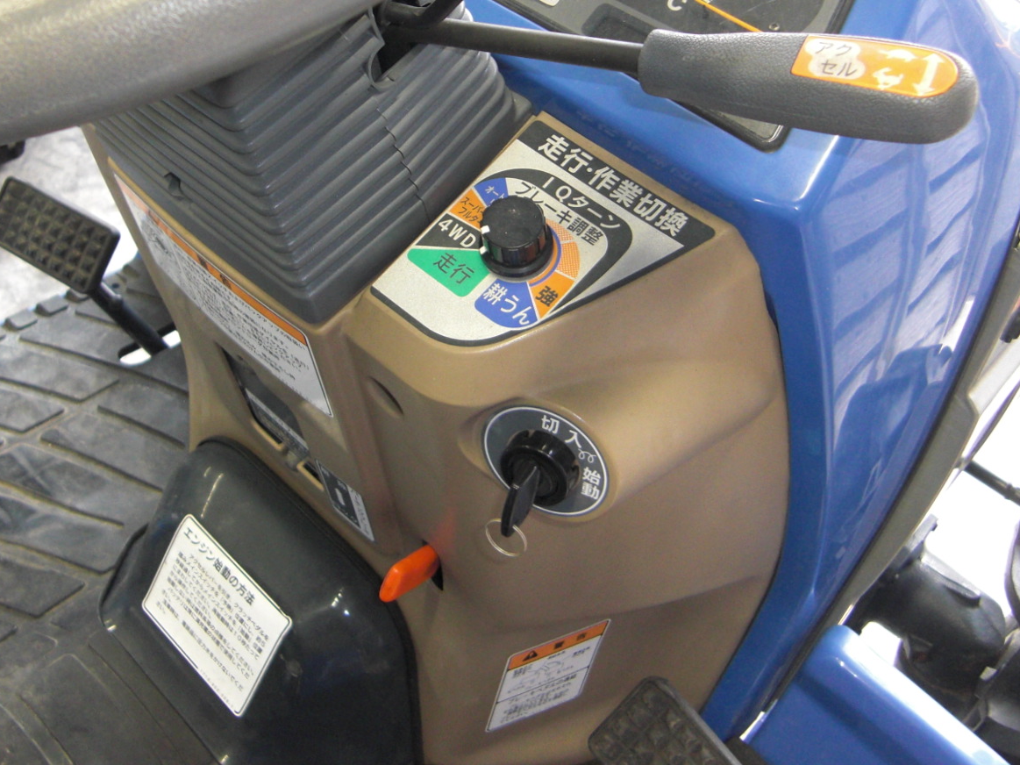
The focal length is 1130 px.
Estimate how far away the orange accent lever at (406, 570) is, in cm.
61.0
